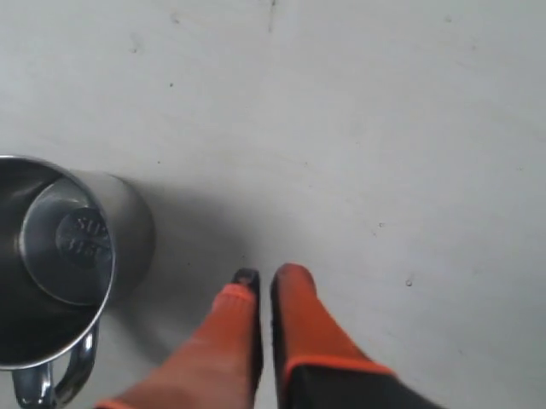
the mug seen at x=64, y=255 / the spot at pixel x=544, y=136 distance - 11.3 inches.
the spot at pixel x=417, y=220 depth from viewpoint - 9.7 inches.
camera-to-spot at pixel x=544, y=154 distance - 9.8 inches.
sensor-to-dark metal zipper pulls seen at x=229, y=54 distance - Not in view.
